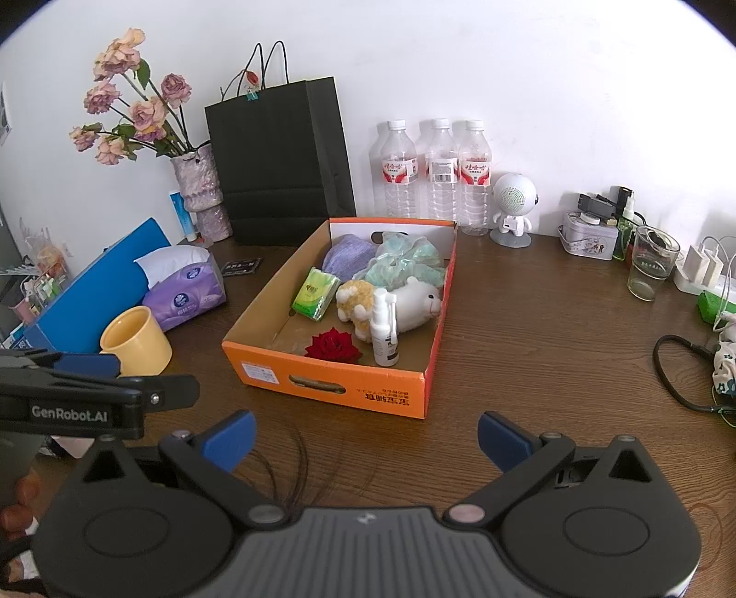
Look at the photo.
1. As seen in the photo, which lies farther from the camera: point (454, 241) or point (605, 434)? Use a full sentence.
Out of point (454, 241) and point (605, 434), the one further from the camera is point (454, 241).
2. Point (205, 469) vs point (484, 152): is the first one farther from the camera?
No.
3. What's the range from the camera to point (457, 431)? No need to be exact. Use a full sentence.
The distance from the camera to point (457, 431) is 330 mm.
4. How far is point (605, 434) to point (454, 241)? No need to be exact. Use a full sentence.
The distance from point (605, 434) to point (454, 241) is 338 mm.
